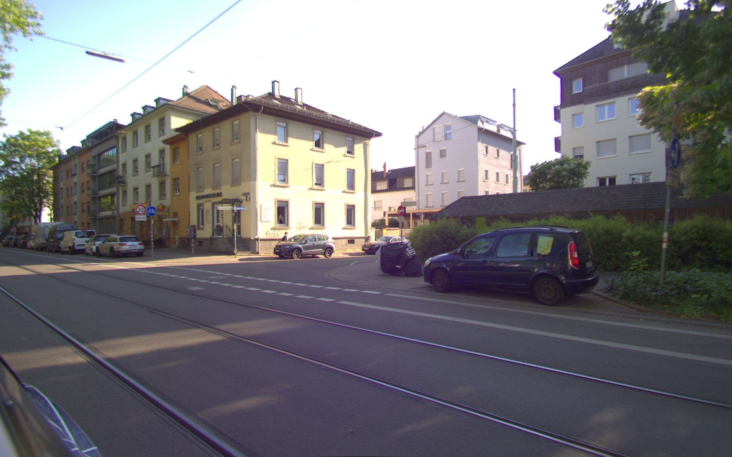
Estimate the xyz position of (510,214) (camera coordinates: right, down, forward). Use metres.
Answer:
(5.95, -0.48, 15.10)

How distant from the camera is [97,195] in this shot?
2006 inches

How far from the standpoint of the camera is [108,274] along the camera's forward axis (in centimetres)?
1486

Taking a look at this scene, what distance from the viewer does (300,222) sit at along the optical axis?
28621 millimetres

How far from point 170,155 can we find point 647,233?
3694 centimetres

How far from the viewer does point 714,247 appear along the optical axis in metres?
10.4

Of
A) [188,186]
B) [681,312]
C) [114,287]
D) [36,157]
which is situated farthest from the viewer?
[36,157]

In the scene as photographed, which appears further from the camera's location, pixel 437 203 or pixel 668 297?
pixel 437 203

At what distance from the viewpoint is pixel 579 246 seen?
7.76 meters

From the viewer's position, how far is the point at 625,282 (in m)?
9.50

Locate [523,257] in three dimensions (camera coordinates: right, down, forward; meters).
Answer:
(3.54, 0.63, 8.27)

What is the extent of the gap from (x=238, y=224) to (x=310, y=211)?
17.4 ft

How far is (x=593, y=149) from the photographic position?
30.3m

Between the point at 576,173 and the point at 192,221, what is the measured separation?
95.6 feet

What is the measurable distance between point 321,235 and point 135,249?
1272 cm

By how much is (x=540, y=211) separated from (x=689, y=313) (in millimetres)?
8149

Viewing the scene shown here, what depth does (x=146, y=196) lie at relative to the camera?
40510mm

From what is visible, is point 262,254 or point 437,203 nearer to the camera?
point 262,254

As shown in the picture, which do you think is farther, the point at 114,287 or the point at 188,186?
the point at 188,186

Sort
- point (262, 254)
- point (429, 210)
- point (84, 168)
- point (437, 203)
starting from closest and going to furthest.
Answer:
1. point (262, 254)
2. point (429, 210)
3. point (437, 203)
4. point (84, 168)

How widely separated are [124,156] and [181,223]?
1710 cm

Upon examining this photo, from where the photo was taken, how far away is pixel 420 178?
5178 cm

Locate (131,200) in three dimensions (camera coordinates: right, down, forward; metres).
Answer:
(-25.90, -2.91, 43.02)
